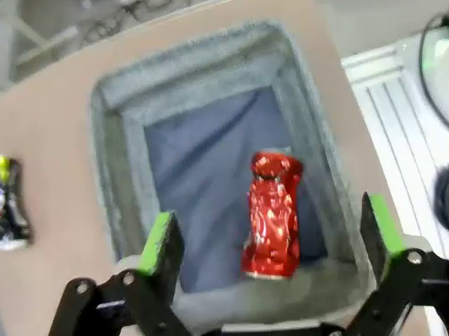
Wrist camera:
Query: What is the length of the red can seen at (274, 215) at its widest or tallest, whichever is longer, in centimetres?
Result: 12.0 cm
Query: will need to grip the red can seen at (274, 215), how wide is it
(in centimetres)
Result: 4.6 cm
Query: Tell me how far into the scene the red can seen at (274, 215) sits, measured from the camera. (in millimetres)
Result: 301 mm
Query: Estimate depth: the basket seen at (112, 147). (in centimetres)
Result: 33.7 cm
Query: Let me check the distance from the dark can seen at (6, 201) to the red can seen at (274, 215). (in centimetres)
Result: 35.5 cm
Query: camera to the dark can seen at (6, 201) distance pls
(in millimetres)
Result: 344 mm
